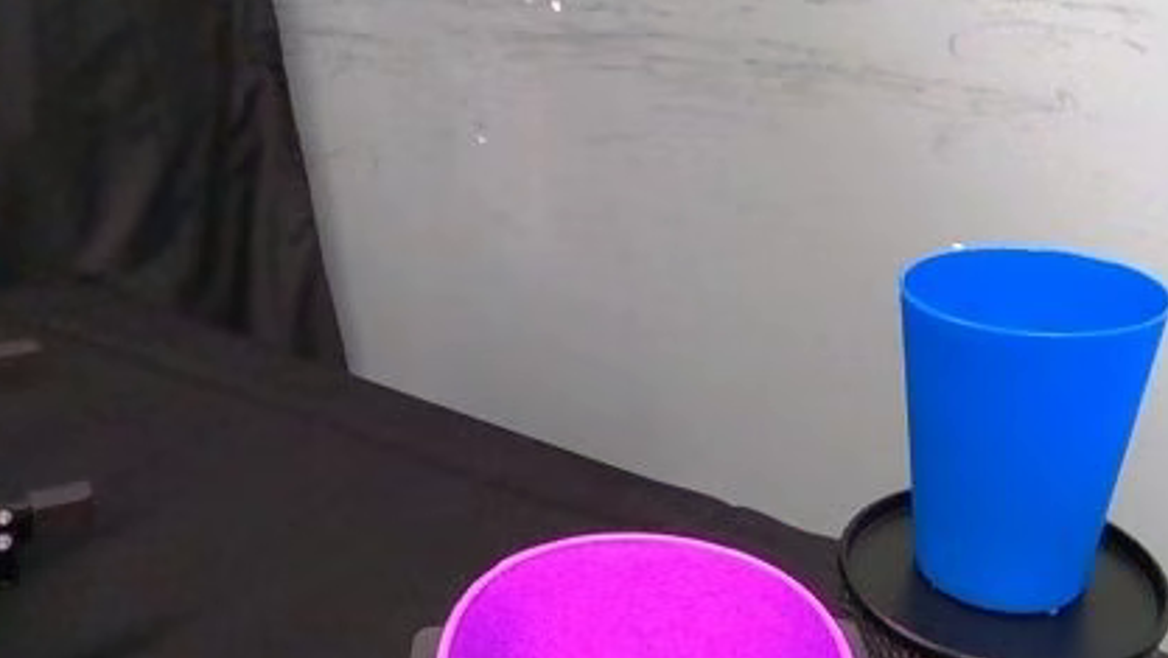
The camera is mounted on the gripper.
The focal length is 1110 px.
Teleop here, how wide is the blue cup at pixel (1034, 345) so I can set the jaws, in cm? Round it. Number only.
5
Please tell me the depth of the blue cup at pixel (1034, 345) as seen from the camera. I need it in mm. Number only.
250
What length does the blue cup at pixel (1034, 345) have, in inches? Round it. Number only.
4
